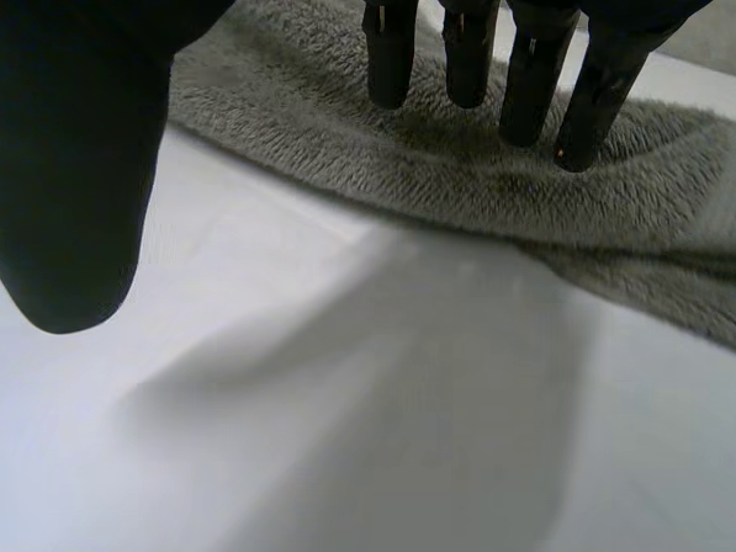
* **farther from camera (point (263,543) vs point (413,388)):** point (413,388)
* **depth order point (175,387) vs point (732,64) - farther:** point (732,64)
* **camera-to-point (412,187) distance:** 19.7 cm
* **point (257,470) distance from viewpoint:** 12.3 cm
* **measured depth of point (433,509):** 12.1 cm
